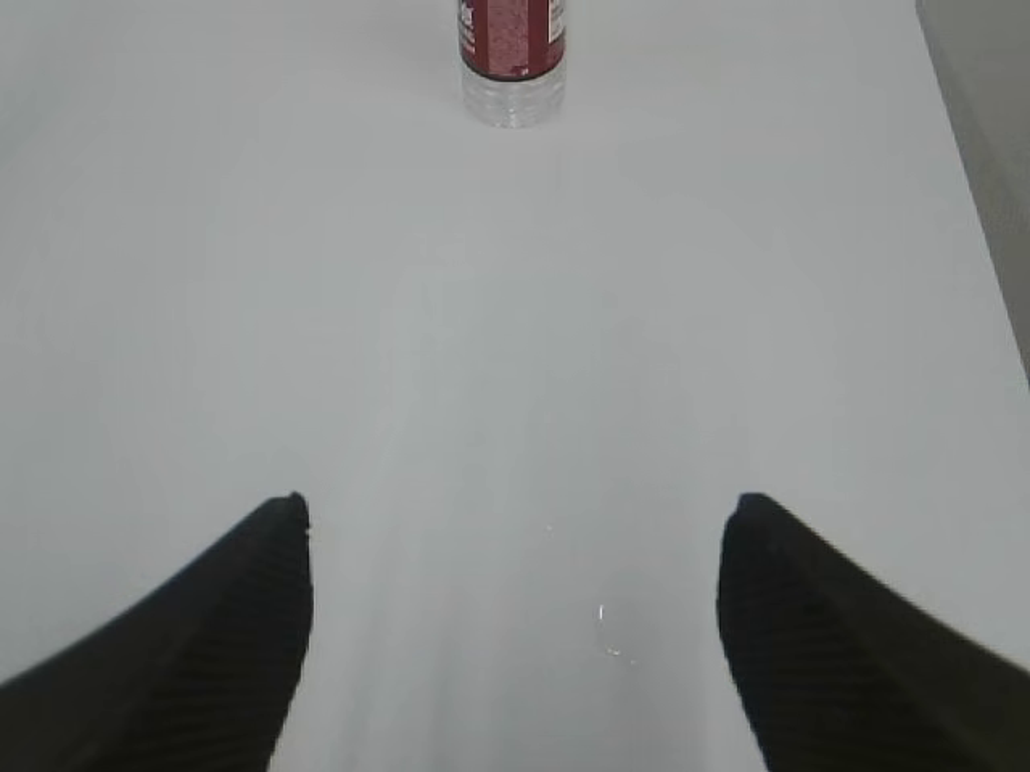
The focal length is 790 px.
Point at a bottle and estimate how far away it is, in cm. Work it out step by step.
Position in the image: (512, 39)
Endpoints: (462, 64), (564, 64)
Span in pixels = 564 - 462 = 102 px
True span ≈ 5.9 cm
Depth = focal length · true span / span in pixels = 790 · 5.9 / 102 = 45.7 cm
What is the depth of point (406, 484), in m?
0.36
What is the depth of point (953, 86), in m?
0.64
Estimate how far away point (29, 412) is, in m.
0.38
